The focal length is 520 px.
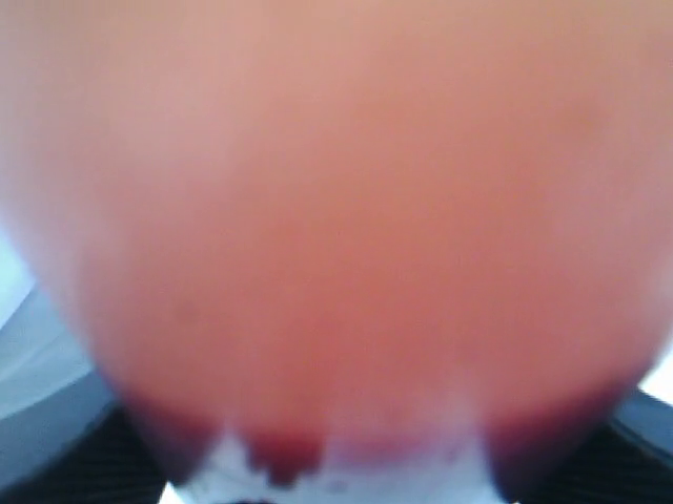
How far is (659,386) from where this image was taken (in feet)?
0.76
